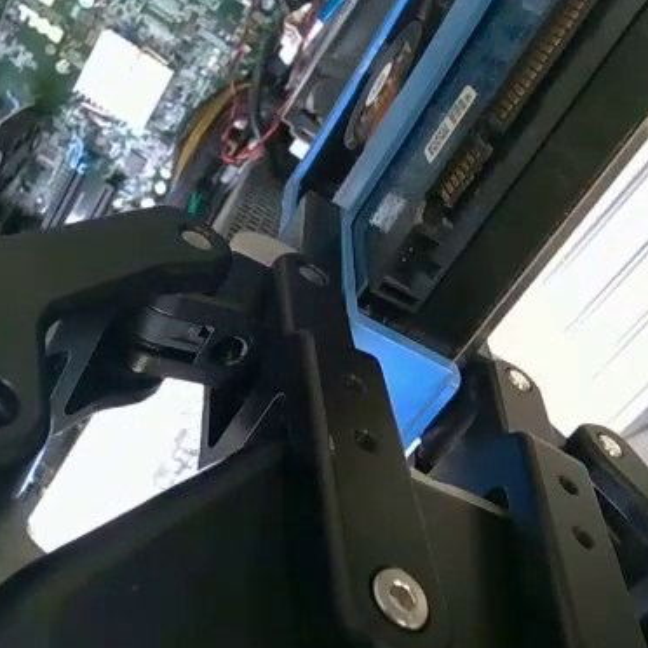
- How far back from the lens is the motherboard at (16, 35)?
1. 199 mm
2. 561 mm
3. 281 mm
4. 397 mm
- 4.
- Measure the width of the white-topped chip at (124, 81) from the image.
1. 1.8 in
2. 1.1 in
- 1.
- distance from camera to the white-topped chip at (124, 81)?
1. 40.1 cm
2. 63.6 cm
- 1.
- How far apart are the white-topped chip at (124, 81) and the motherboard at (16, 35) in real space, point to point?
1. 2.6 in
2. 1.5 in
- 1.
